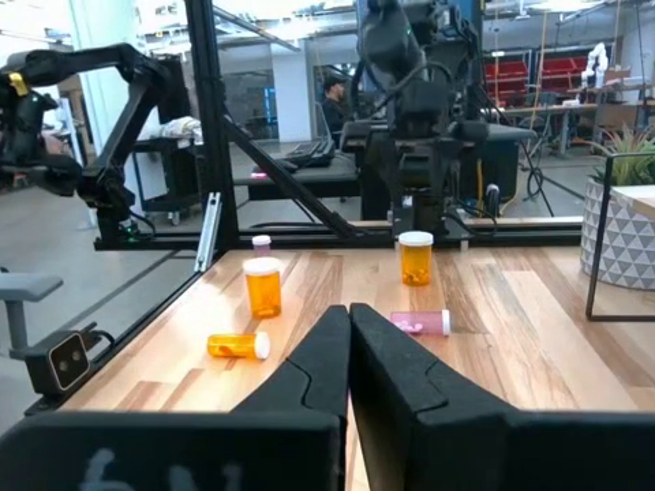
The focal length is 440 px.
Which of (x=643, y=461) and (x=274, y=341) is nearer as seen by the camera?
(x=643, y=461)

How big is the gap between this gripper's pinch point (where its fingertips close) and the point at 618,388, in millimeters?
384

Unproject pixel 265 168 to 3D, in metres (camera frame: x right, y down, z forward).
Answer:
(-0.111, -0.137, 0.786)

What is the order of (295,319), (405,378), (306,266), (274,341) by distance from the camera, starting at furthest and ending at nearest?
1. (306,266)
2. (295,319)
3. (274,341)
4. (405,378)

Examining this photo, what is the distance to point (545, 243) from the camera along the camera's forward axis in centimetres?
74.3

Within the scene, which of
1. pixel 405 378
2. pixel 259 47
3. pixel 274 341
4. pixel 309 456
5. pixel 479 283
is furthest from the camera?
pixel 259 47

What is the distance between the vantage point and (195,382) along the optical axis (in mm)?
427

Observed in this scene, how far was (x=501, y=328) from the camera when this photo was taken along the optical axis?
49.5cm

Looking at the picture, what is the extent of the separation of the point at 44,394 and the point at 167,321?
17.6cm

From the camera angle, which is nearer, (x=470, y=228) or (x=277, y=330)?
(x=277, y=330)

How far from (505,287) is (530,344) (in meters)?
0.144

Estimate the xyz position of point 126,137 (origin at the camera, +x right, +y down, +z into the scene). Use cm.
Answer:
(-37.9, -20.4, 81.6)

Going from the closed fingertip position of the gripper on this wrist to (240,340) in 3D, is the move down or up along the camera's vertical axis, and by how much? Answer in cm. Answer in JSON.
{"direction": "down", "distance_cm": 8.0}

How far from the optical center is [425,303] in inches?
22.22

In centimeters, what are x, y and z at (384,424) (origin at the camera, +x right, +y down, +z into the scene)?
(0.9, 3.0, 7.4)

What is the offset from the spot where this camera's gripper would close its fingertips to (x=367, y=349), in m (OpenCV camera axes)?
(0.001, 0.001, -0.028)

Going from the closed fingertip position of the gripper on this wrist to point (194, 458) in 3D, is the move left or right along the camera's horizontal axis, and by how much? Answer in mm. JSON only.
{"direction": "left", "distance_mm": 16}

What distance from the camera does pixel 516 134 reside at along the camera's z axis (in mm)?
1139

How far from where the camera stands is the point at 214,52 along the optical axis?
0.724 meters

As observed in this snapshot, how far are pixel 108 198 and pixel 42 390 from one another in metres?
0.516

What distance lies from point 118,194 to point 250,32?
3384 millimetres

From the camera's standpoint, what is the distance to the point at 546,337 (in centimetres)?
47.2

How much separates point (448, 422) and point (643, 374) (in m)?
0.450

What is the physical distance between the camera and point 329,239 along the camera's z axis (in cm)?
80.9

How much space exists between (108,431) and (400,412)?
0.043 metres

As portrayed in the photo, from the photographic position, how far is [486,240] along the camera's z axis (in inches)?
29.87
